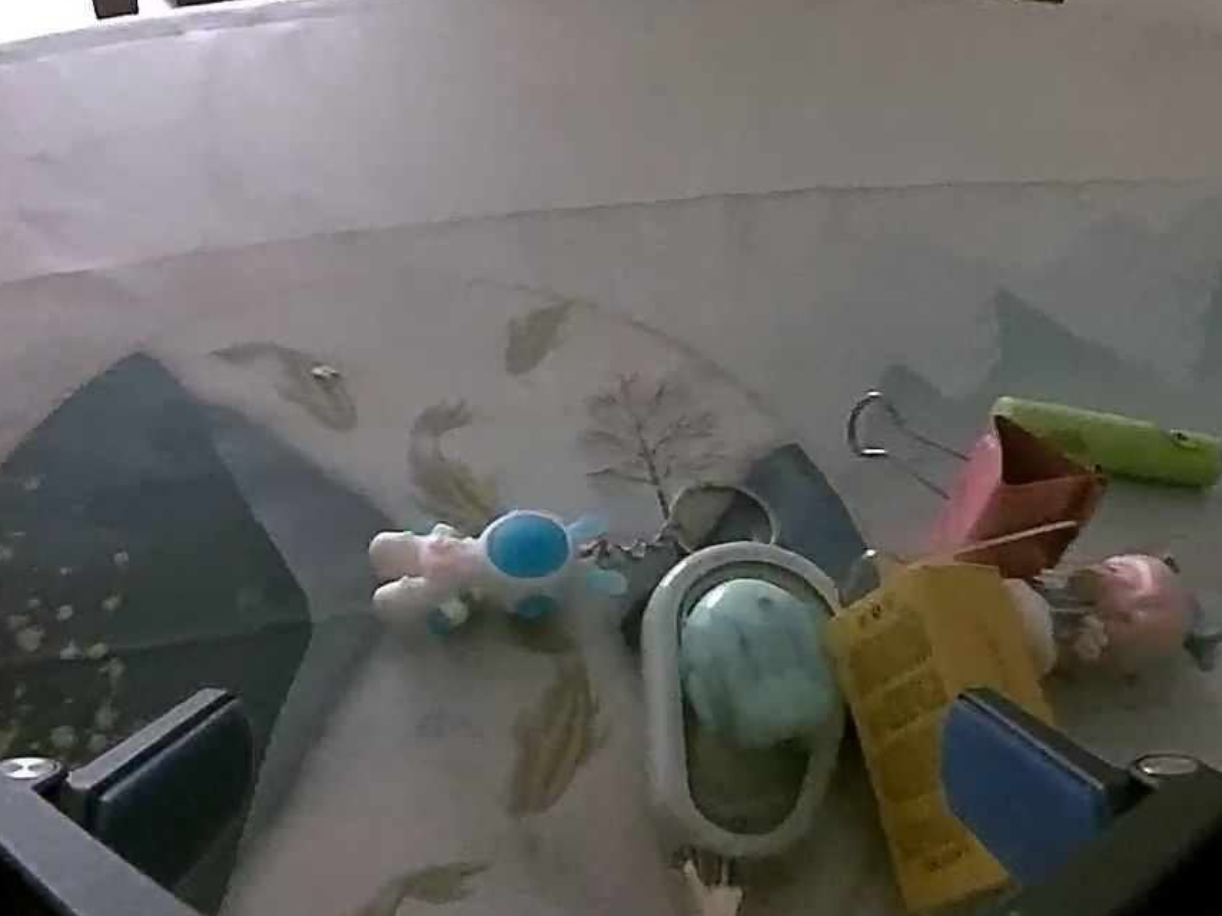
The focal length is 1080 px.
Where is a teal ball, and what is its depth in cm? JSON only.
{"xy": [756, 674], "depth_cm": 21.2}
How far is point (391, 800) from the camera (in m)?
0.220
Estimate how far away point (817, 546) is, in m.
0.279
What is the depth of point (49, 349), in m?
0.294
